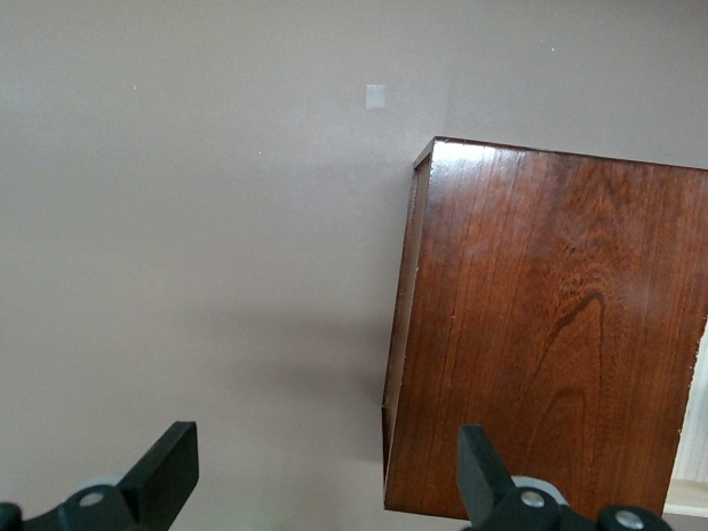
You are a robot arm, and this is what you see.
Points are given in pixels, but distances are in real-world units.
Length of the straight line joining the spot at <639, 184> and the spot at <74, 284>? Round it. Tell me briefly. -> About 68 centimetres, straight-line.
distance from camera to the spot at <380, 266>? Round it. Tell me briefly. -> The depth is 59 centimetres.
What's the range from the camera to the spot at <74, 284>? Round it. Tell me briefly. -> About 61 centimetres.
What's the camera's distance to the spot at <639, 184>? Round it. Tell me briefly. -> About 37 centimetres from the camera.
